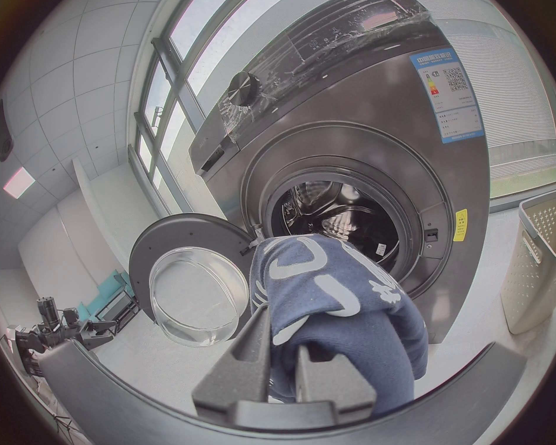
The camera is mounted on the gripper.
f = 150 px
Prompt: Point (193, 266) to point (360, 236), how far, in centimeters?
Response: 45.3 cm.

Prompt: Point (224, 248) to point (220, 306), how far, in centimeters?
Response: 17.8 cm.

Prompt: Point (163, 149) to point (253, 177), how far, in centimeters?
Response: 269.8 cm.

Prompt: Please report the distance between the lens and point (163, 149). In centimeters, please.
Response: 198.8 cm.

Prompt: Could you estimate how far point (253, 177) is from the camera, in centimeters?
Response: 31.8 cm.

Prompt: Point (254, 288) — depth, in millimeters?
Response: 106 mm.

